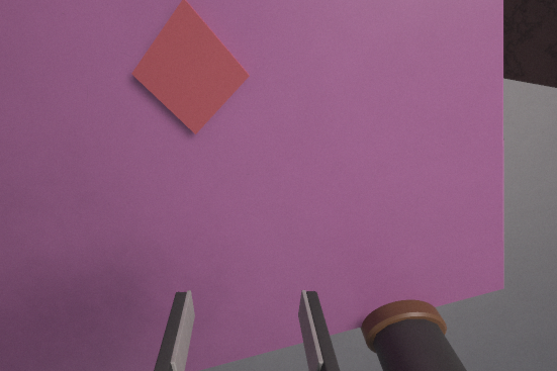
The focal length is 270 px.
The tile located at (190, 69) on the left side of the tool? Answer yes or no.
yes
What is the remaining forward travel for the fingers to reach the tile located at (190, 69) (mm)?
Roughly 114 millimetres.
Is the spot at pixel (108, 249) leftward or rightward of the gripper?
Going by the photo, left.
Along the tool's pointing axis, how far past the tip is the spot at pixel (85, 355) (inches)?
Something like 5.4 inches.
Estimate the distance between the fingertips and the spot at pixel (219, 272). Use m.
0.162 metres from the fingertips.
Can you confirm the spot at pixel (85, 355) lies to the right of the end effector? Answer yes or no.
no
